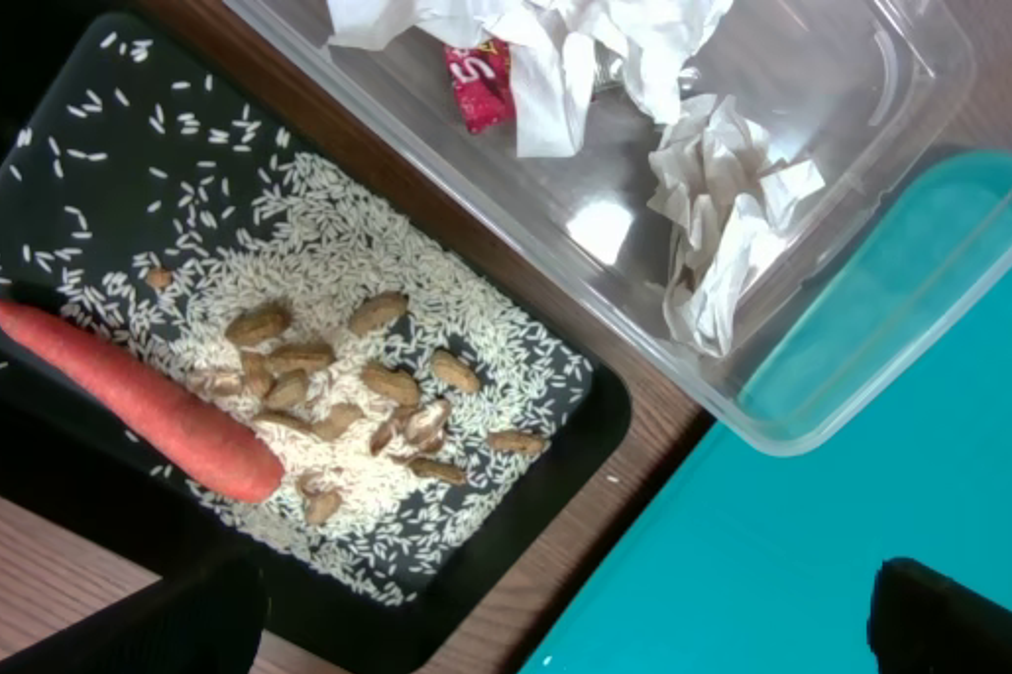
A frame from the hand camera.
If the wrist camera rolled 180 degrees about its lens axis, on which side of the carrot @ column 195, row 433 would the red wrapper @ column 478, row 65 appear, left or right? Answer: Left
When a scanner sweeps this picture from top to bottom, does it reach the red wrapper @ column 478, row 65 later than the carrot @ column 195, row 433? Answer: No
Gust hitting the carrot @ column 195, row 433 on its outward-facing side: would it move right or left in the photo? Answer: Right
